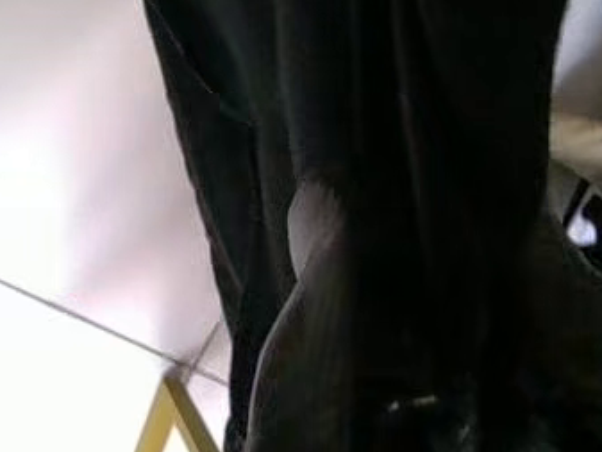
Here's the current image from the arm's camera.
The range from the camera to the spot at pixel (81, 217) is 79.1 cm.
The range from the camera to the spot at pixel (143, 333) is 87.3 cm.
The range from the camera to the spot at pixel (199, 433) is 73.1 cm.
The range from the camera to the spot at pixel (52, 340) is 81.4 cm.
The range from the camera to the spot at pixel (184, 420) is 74.3 cm.
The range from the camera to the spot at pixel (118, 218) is 81.4 cm.
